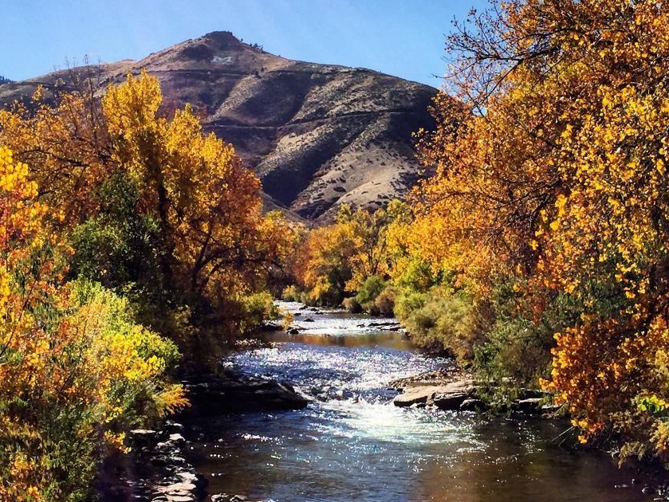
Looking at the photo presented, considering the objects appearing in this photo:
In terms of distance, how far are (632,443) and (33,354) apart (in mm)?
15854

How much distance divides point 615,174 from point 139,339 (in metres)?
13.7

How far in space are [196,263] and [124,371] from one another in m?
20.8

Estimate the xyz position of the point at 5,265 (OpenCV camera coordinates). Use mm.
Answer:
(-4555, 206, 10975)

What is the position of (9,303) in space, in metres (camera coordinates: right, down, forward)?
(-4.41, 0.72, 10.75)

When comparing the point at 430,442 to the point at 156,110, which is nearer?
the point at 430,442

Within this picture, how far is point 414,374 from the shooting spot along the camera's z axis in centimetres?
3824

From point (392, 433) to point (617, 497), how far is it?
9.15 metres

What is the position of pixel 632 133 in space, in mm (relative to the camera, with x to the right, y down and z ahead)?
(4318, -1703, 11117)

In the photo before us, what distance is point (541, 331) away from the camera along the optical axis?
26756mm

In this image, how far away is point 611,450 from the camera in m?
23.0

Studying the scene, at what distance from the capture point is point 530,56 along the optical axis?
16575mm

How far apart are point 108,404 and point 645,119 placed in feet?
38.3

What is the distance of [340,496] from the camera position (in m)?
20.1

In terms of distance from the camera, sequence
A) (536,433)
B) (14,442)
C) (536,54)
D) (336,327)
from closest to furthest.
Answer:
(14,442)
(536,54)
(536,433)
(336,327)

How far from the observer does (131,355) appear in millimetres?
17587

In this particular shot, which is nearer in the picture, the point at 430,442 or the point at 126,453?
the point at 126,453

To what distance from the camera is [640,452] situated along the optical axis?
20.0m

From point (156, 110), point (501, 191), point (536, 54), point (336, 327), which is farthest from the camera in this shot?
point (336, 327)

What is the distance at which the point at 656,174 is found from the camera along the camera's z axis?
1172cm

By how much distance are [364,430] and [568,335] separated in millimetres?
10681

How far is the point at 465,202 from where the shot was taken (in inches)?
915

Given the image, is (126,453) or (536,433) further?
(536,433)
